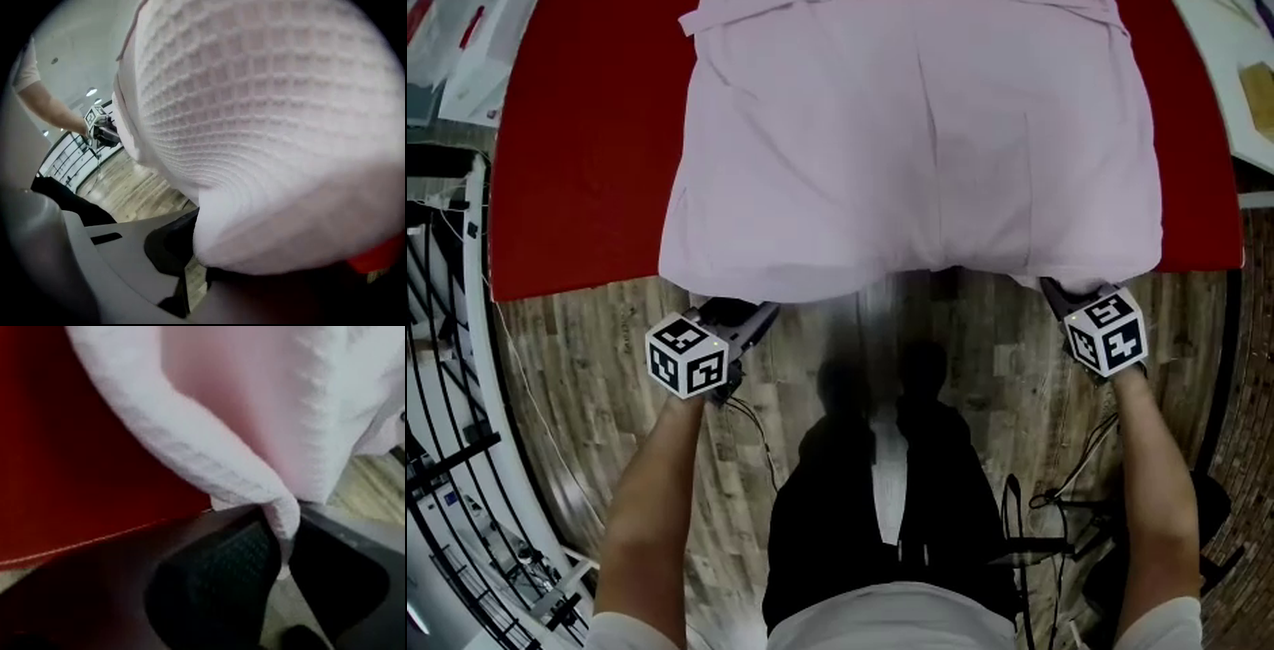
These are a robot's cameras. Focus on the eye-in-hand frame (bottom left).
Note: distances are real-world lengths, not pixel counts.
Q1. Determine the distance from the point at (385, 485) to the point at (371, 547). Reply in plain English.
A1. Measured in 3D, the distance from the point at (385, 485) to the point at (371, 547) is 1.456 metres.

Q2. Give me the depth of the point at (371, 547). Reply in plain English.
A2. Along the camera's viewing axis, the point at (371, 547) is 0.069 metres out.

Q3. Are the camera and the point at (396, 459) more than 3 metres apart? Yes or no?
A3. no

Q4. How long would a straight line from the point at (280, 592) to the point at (396, 459) be? Reply in plain English.
A4. distance from the point at (280, 592) to the point at (396, 459) is roughly 1.310 metres

Q5. does the point at (385, 485) sit further than 2 metres away from the lens
Yes or no?
A5. no

Q6. Are the camera and the point at (280, 592) less than 1 metre apart? Yes or no?
A6. yes

